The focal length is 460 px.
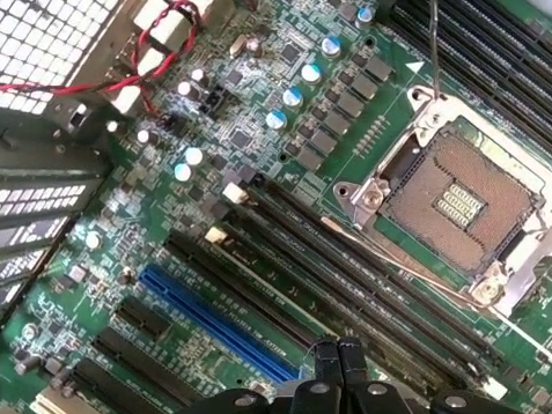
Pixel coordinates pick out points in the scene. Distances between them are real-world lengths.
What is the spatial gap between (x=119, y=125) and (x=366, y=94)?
0.116 metres

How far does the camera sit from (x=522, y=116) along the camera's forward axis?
20.0cm

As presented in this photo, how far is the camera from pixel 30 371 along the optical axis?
237 mm

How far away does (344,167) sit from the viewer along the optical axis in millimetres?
214

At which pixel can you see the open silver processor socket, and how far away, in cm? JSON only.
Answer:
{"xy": [461, 206], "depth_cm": 20.9}

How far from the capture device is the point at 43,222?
0.668ft

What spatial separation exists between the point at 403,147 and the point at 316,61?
2.23 inches

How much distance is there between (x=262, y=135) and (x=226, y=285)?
7.2 centimetres

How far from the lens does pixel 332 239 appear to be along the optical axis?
21.2 centimetres

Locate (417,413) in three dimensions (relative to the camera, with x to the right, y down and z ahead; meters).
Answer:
(0.031, 0.045, 0.096)

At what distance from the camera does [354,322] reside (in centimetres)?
21.8

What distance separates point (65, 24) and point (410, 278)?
17.6cm

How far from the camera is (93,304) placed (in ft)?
0.761

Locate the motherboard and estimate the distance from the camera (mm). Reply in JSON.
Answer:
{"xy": [270, 87], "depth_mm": 215}

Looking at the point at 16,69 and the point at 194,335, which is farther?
the point at 194,335

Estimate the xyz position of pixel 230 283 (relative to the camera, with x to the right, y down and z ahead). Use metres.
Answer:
(-0.021, 0.036, 0.214)

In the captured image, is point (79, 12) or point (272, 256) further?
point (272, 256)

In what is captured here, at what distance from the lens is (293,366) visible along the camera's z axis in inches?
8.82
